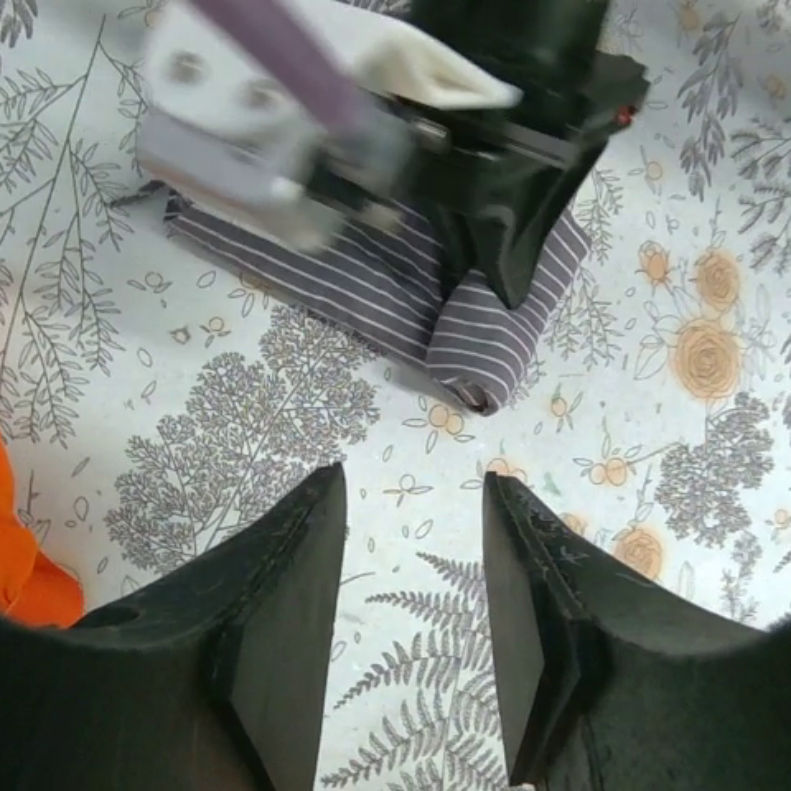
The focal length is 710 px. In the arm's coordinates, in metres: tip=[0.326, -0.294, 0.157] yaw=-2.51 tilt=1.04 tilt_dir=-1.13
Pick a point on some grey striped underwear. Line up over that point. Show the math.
Grey striped underwear: at (365, 284)
Where the gripper would land: (306, 495)
Gap right in the picture ≈ 0.018 m
Gap up in the picture ≈ 0.084 m
Picture right, in the arm's axes = (cos(yaw), sin(yaw)) = (cos(-2.51), sin(-2.51)) = (-0.807, -0.590)
Picture up, in the arm's axes = (-sin(yaw), cos(yaw)) = (0.590, -0.807)
Move = gap right × picture right + gap up × picture up = 0.018 × (-0.807, -0.590) + 0.084 × (0.590, -0.807) = (0.035, -0.078) m
Goal = tip + move = (0.326, -0.294) + (0.035, -0.078) = (0.361, -0.372) m
Length of the move = √(0.035² + (-0.078)²) = 0.085 m
Lined up before moving (within 0.02 m)? 0.085 ≥ 0.02, so no
